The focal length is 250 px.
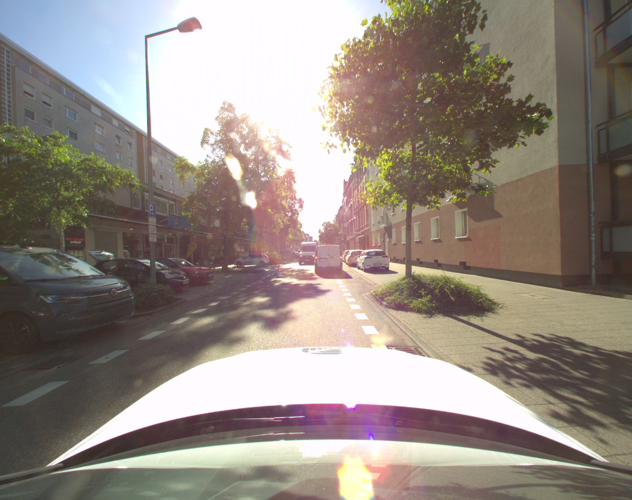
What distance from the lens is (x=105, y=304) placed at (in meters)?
4.96

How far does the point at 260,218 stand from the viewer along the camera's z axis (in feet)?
86.4

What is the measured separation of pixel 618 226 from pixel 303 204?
2129 inches

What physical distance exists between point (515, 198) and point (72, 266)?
44.0 feet

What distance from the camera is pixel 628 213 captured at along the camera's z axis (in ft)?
24.1

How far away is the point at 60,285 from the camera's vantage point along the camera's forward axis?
15.0 ft

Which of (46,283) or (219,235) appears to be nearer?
(46,283)

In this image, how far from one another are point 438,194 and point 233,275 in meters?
14.8

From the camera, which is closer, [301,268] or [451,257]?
[451,257]

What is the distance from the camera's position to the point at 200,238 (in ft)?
96.2

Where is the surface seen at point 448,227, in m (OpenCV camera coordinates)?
(7.37, -1.23, 13.76)

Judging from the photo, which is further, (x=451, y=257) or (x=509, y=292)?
(x=451, y=257)

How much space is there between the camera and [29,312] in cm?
429

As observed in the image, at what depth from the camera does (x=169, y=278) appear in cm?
985

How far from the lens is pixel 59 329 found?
434 cm

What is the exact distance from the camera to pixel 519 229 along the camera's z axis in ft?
29.1

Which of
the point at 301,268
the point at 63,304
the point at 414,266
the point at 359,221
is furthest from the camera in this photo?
the point at 359,221

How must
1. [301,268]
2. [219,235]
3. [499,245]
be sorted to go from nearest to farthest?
1. [499,245]
2. [301,268]
3. [219,235]

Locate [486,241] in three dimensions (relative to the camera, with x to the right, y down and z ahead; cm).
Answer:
(733, -34, 1064)

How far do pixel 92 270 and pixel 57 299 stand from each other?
1.58 m

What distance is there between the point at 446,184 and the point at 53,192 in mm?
10646

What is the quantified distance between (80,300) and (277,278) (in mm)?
10034

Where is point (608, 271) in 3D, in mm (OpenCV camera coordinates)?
(8755, 648, 7330)
